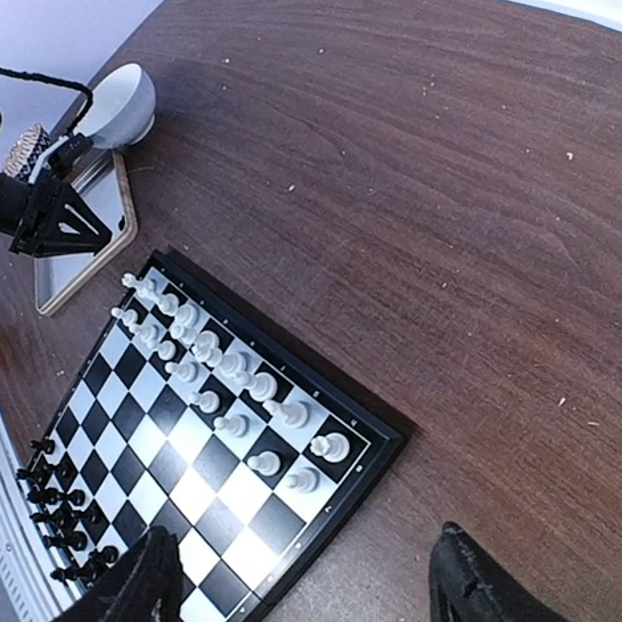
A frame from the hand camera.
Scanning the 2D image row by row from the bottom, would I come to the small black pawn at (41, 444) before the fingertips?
no
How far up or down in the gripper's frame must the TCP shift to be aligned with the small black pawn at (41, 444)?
0.186m down
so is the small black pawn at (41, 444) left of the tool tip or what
yes
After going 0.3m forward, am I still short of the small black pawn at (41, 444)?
no
